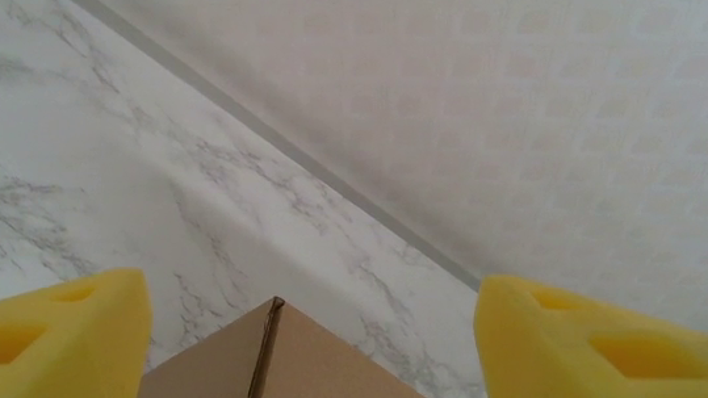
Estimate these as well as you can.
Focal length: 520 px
How far is the box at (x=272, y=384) displaced sideways from the gripper fingers?
left by 17 millimetres
Please estimate how far the box lies ahead of the gripper tips along its pointing axis.
about 64 millimetres
Is it an upward or downward move in the gripper's image to point at the box?
down
